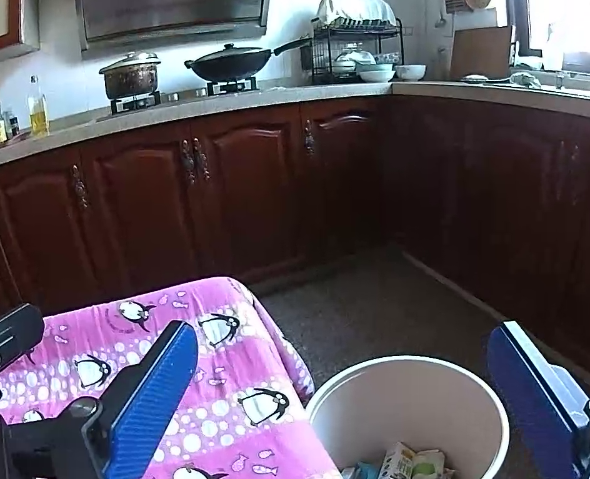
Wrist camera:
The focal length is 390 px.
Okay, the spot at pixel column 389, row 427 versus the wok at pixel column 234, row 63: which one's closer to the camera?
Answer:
spot at pixel column 389, row 427
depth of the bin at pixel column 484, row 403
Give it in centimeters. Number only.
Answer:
45.7
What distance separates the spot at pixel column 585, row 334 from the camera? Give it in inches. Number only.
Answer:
32.8
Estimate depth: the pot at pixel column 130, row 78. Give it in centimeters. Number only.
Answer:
127.2
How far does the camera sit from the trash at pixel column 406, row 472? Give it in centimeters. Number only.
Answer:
54.6
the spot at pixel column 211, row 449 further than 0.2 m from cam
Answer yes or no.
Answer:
yes
